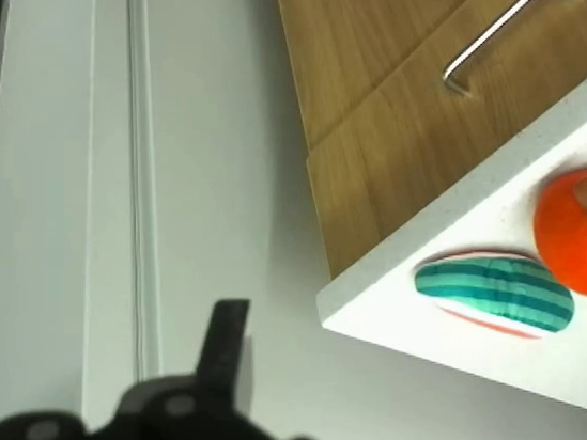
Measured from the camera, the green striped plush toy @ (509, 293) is 52.3 centimetres away.
